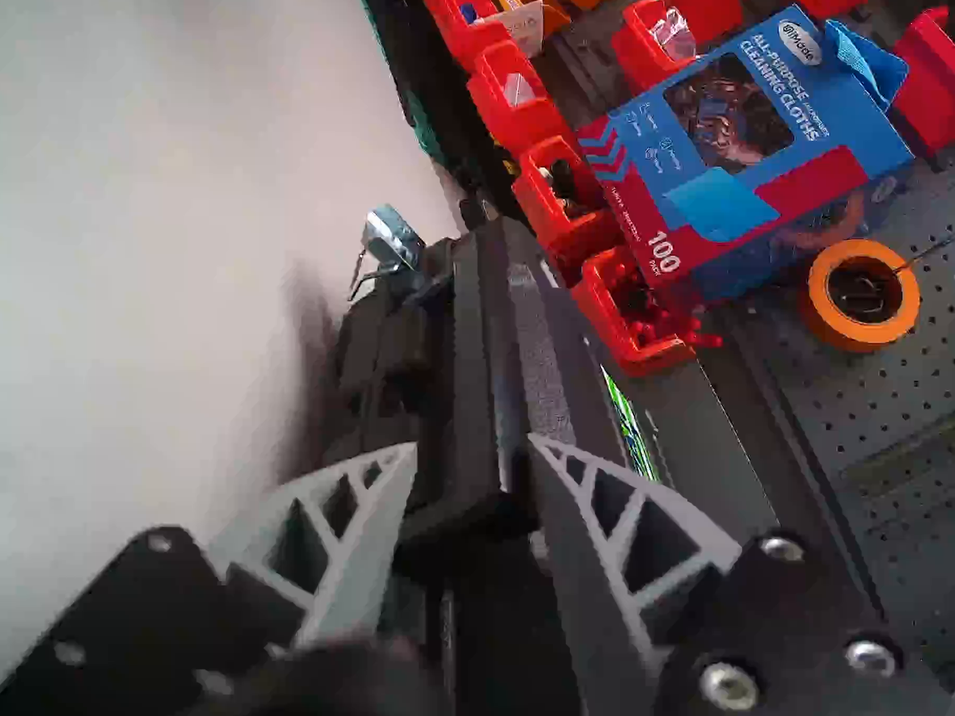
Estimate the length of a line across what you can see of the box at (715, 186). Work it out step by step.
Physical size ≈ 23.6 cm
Endpoints: (627, 241), (867, 93)
Apparent size = √((867 − 627)² + (241 − 93)²) = 282 px
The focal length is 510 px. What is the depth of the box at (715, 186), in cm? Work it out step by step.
Distance = focal length × physical size ÷ apparent size = 510 × 23.6 ÷ 282 = 42.7 cm
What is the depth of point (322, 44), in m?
0.481
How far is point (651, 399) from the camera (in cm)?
56.5
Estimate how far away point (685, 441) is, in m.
0.540
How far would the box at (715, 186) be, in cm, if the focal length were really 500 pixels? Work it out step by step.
Distance = focal length × physical size ÷ apparent size = 500 × 23.6 ÷ 282 = 41.8 cm
